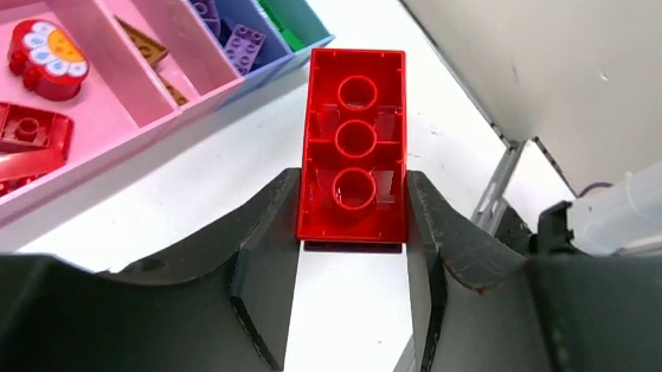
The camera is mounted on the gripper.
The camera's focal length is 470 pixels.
From the camera's view, which side of the purple brick @ (x=245, y=42) should I push, left or right, to slide it away from the red lego @ (x=353, y=147)? right
To move the view from the red lego @ (x=353, y=147) over to the purple brick @ (x=245, y=42), should the frame pan left or right? left
Which would a lidar pulse from the camera bounce back from later: the purple brick @ (x=245, y=42) or the red lego @ (x=353, y=147)? the purple brick
With view-space z negative in front of the camera, would the red lego @ (x=353, y=147) or the purple brick @ (x=245, y=42) have a z of greater magnitude? Answer the red lego @ (x=353, y=147) or the purple brick @ (x=245, y=42). the purple brick
